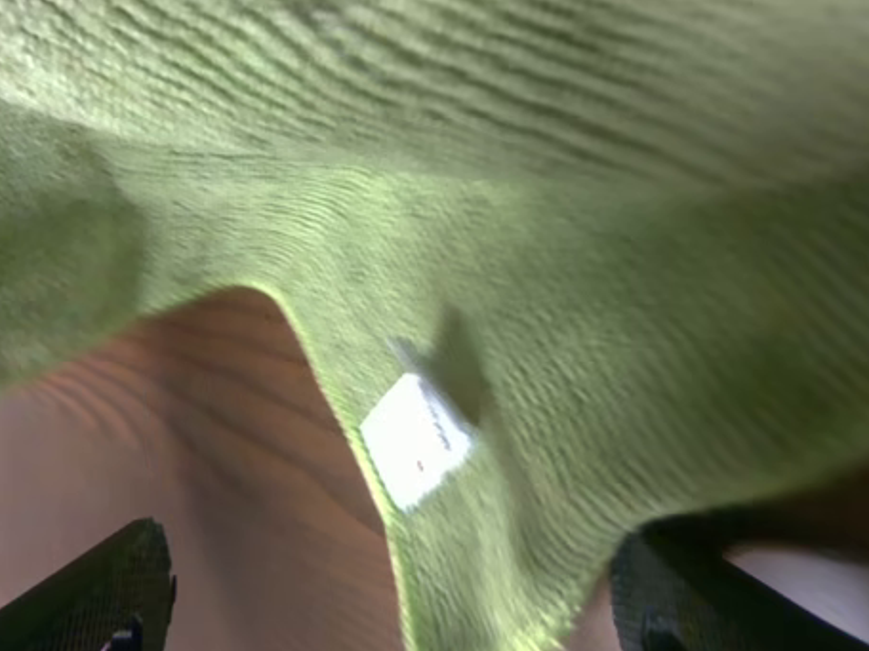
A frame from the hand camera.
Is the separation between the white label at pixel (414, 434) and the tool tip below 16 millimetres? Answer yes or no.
No
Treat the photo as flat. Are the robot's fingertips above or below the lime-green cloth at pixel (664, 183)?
Below
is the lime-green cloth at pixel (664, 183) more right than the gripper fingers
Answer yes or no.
Yes
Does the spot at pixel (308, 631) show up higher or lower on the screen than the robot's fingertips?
Lower
